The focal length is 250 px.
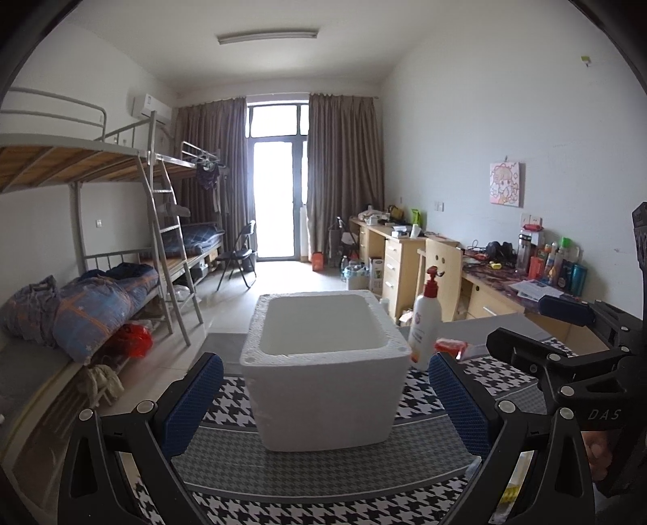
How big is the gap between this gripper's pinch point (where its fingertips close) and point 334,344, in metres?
0.263

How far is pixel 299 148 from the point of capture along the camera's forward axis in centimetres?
343.9

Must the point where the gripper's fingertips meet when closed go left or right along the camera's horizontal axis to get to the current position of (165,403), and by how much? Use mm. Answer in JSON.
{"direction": "left", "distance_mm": 55}

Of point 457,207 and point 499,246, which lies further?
point 457,207

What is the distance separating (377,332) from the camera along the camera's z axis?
30.4 cm

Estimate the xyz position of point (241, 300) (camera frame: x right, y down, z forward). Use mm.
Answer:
(-884, 204, 2522)

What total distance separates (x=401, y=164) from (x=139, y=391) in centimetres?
353.7

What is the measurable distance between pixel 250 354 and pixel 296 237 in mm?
3720

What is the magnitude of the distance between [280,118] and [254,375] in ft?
13.372

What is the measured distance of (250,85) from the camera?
2.847 meters

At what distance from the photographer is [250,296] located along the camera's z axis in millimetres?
2624

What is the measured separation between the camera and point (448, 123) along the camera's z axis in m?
1.726

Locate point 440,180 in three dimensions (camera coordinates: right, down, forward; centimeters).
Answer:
(109.8, -96.3, 205.2)

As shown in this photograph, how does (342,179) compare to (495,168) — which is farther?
(342,179)

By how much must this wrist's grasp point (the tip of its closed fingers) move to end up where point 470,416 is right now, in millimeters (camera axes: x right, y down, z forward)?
(52, 13, -63)

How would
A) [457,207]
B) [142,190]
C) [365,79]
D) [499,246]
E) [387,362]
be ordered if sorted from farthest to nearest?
[365,79] > [142,190] > [457,207] > [499,246] > [387,362]

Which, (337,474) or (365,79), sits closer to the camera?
(337,474)

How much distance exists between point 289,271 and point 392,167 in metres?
2.087

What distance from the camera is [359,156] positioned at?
3.435 m

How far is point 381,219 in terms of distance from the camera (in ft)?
9.282

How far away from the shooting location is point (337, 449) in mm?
275

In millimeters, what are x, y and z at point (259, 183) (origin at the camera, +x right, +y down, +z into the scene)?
(-1008, -1501, 3525)

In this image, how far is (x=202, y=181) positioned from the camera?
241.9 centimetres

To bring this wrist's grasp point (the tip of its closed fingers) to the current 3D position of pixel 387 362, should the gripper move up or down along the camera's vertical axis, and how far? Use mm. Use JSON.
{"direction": "down", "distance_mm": 44}

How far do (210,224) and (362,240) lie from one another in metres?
2.240

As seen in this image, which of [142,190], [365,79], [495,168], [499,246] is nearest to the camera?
[499,246]

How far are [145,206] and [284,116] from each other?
2.458m
